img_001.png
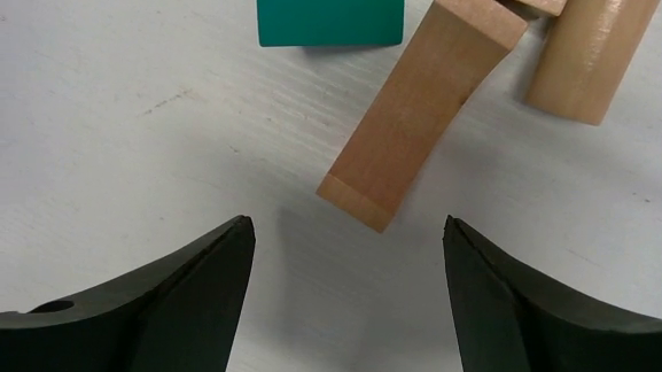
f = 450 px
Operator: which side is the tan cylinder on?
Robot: Right
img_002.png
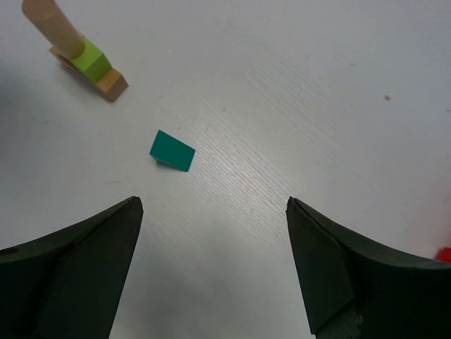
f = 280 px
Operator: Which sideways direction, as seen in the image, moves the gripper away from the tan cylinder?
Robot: Right
